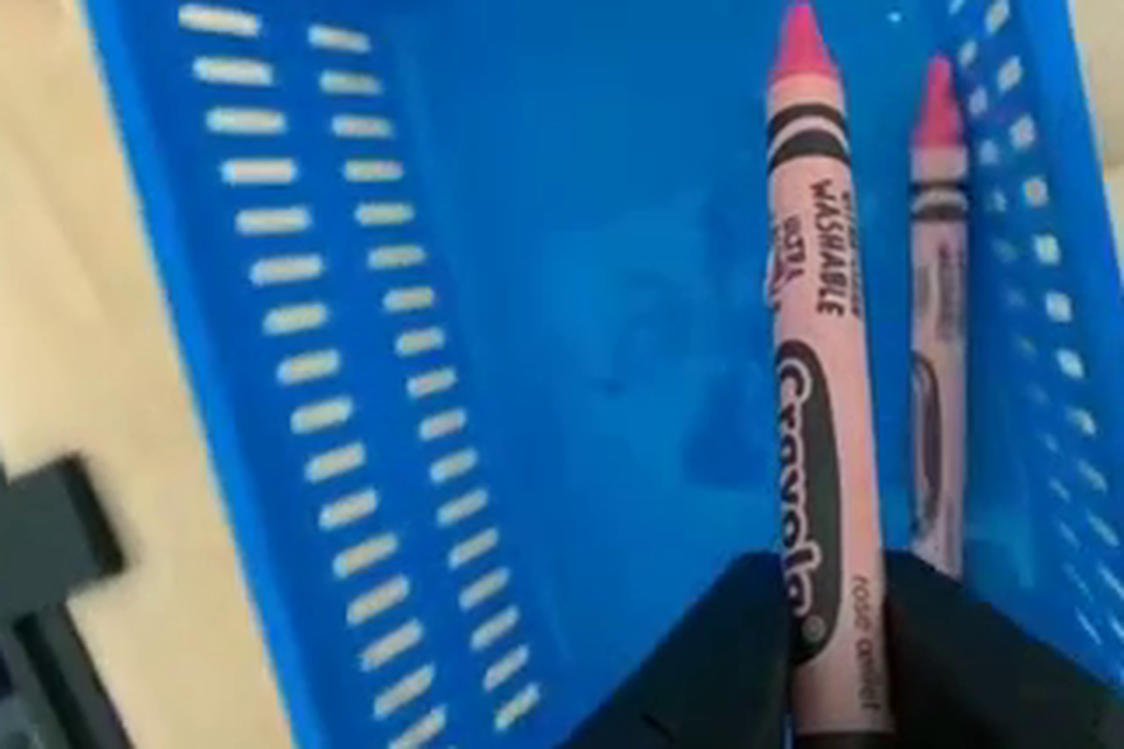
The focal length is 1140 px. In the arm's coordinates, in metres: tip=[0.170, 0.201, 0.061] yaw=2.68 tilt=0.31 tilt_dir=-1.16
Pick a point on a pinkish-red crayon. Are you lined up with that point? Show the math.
Pinkish-red crayon: at (810, 288)
Going straight down, the gripper lands at: (844, 591)
Error right in the picture ≈ -0.004 m
Error up in the picture ≈ 0.028 m
Picture right, in the arm's axes = (cos(yaw), sin(yaw)) = (cos(2.68), sin(2.68)) = (-0.895, 0.445)
Picture up, in the arm's axes = (-sin(yaw), cos(yaw)) = (-0.445, -0.895)
Move = error right × picture right + error up × picture up = -0.004 × (-0.895, 0.445) + 0.028 × (-0.445, -0.895) = (-0.009, -0.027) m
New position = tip + move = (0.170, 0.201) + (-0.009, -0.027) = (0.161, 0.174) m
Length of the move = √((-0.009)² + (-0.027)²) = 0.028 m
Lined up (within 0.02 m)? 0.028 ≥ 0.02, so no
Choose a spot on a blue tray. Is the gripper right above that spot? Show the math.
Blue tray: at (428, 358)
Going straight down, the gripper lands at: (844, 591)
Error right in the picture ≈ -0.077 m
Error up in the picture ≈ 0.012 m
Picture right, in the arm's axes = (cos(yaw), sin(yaw)) = (cos(2.68), sin(2.68)) = (-0.895, 0.445)
Picture up, in the arm's axes = (-sin(yaw), cos(yaw)) = (-0.445, -0.895)
Move = error right × picture right + error up × picture up = -0.077 × (-0.895, 0.445) + 0.012 × (-0.445, -0.895) = (0.064, -0.045) m
New position = tip + move = (0.170, 0.201) + (0.064, -0.045) = (0.234, 0.156) m
Length of the move = √(0.064² + (-0.045)²) = 0.078 m
Lined up (within 0.02 m)? 0.078 ≥ 0.02, so no
